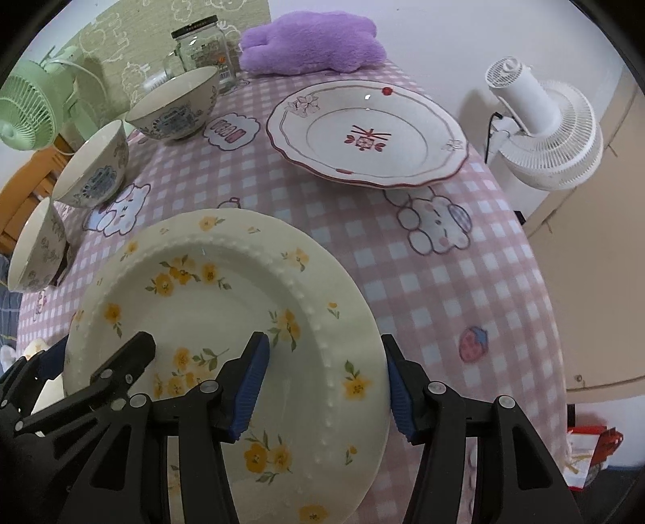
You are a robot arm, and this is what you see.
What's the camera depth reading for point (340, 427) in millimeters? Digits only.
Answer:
89
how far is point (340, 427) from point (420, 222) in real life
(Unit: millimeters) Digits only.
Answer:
154
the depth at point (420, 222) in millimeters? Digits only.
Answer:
178
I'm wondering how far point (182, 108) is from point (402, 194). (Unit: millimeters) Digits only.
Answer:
235
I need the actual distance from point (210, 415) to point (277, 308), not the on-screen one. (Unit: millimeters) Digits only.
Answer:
72
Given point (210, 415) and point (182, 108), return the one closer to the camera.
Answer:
point (210, 415)
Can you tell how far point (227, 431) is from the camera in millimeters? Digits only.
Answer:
61
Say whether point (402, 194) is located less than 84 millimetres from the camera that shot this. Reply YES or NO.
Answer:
NO
